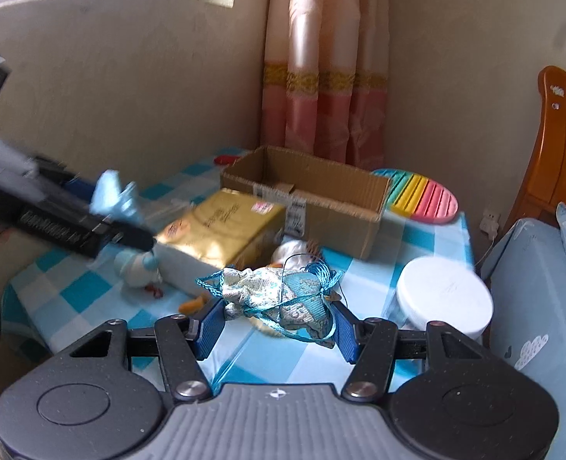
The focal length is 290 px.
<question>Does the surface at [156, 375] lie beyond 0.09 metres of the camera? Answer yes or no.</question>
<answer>Yes.</answer>
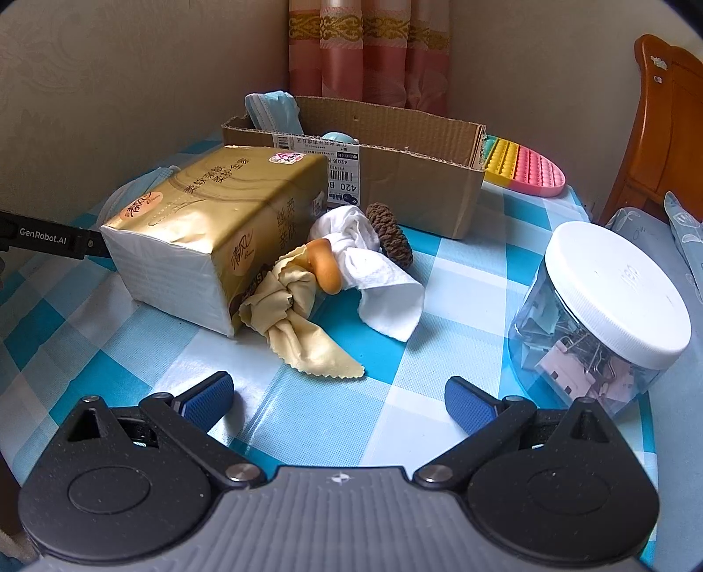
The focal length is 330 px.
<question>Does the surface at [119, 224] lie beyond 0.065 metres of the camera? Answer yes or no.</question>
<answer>Yes.</answer>
